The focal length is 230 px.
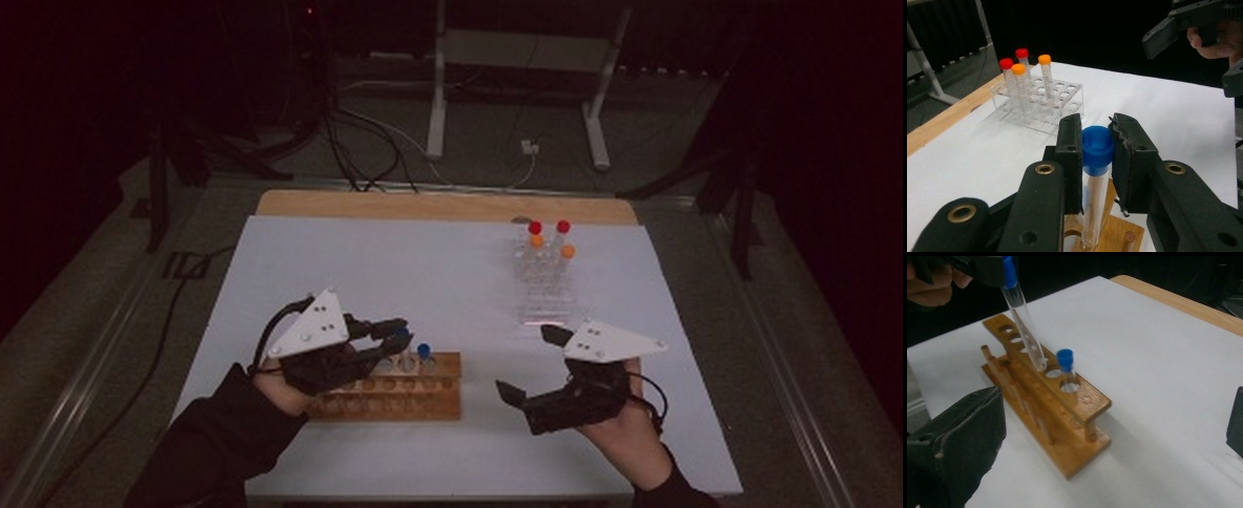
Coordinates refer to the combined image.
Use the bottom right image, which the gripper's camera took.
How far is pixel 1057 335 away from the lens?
1.511ft

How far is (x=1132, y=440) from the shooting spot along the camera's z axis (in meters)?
0.282

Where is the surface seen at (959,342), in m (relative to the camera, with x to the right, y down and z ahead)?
(-0.227, -0.078, 0.470)

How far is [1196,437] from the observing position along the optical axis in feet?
0.897

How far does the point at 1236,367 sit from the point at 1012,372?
0.362m

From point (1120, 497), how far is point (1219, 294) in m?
1.735

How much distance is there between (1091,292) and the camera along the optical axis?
1.912 feet

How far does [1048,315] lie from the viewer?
0.519 metres

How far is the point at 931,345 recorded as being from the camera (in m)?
0.470

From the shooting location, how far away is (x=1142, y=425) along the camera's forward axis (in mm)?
296

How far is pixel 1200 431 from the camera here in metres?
0.279

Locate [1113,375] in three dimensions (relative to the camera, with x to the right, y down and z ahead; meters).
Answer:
(0.063, -0.011, 0.367)

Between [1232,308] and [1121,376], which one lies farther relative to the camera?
[1232,308]

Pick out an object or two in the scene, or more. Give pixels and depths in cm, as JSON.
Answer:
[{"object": "wooden rack", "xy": [1077, 440], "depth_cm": 27.4}]

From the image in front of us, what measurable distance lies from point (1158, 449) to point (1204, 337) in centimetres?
26.2

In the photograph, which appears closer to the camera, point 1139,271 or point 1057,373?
point 1057,373

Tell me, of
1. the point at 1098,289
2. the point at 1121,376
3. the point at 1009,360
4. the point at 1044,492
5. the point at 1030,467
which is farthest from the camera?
the point at 1098,289

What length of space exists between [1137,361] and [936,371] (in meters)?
0.348
